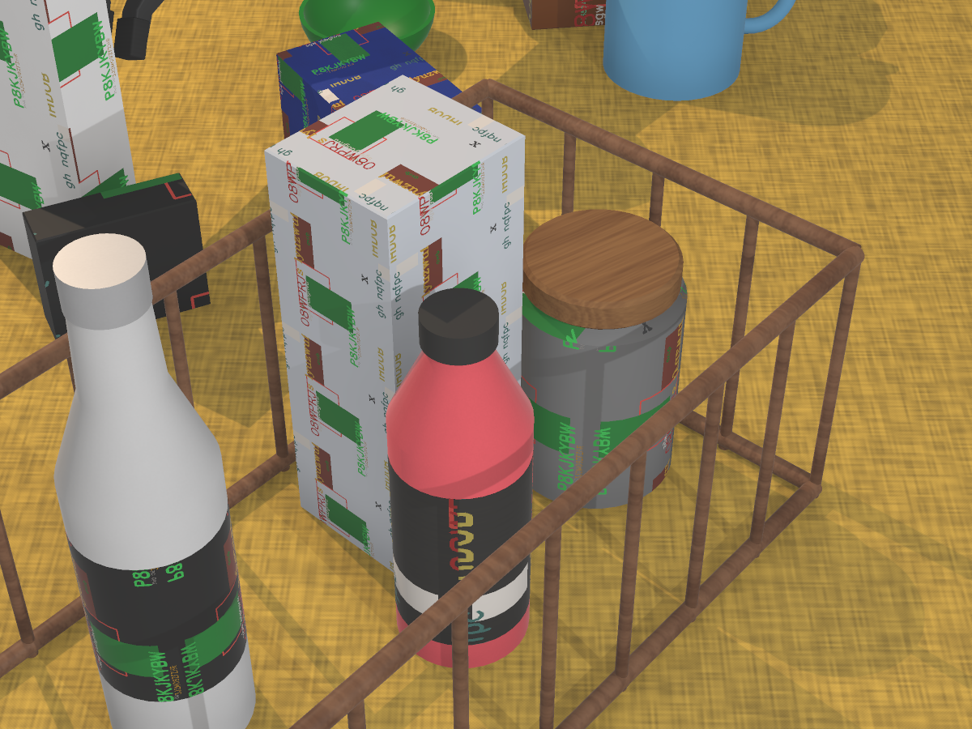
Determine the additional camera distance of point column 53, row 407 over the bottle near column 460, row 475.
A. 0.137m
B. 0.200m
-> B. 0.200m
Which one is more in the foreground, point column 288, row 416 or the box near column 368, row 267?
A. the box near column 368, row 267
B. point column 288, row 416
-> A. the box near column 368, row 267
how far away is point column 408, row 125 from the camera in this shot
A. 1.458m
B. 0.308m
C. 3.175m
D. 0.670m
-> D. 0.670m
